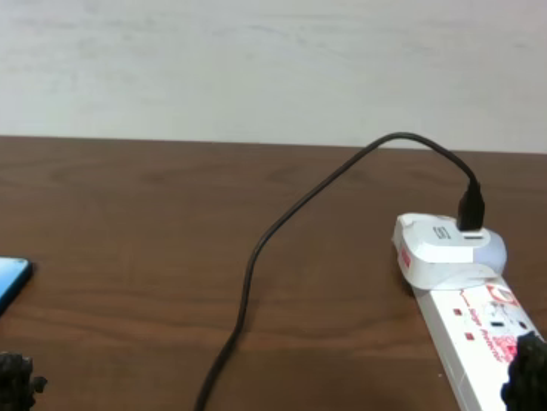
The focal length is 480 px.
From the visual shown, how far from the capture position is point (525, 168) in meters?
0.59

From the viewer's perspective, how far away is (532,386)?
88mm

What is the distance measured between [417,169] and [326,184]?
13.5 centimetres

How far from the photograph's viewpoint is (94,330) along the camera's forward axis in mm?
326

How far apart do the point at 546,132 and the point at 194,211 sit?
1.485 ft

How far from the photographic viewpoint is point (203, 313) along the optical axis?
1.136ft

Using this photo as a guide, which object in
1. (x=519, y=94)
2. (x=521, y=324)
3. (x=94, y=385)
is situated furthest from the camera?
(x=519, y=94)

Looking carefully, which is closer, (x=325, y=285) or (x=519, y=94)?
(x=325, y=285)

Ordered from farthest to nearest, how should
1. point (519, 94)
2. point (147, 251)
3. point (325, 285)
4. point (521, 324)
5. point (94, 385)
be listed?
point (519, 94), point (147, 251), point (325, 285), point (521, 324), point (94, 385)

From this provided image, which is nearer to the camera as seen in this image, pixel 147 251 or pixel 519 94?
pixel 147 251

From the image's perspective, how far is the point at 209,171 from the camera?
546 millimetres

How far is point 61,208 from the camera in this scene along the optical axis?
46.5 centimetres

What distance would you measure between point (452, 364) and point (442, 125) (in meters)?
0.38

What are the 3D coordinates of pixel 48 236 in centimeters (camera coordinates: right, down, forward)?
(-20.2, 2.8, 42.1)

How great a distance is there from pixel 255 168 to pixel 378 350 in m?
0.29

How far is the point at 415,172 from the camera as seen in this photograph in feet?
1.85

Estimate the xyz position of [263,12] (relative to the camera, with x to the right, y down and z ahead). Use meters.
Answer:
(-0.012, -0.216, 0.543)

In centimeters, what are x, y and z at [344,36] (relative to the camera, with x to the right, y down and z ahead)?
(8.0, -19.3, 55.6)

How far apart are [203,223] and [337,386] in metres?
0.21

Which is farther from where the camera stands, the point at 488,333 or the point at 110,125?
the point at 110,125

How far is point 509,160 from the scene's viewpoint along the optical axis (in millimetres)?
603

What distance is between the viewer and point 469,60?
0.57m

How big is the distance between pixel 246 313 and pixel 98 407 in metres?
0.12
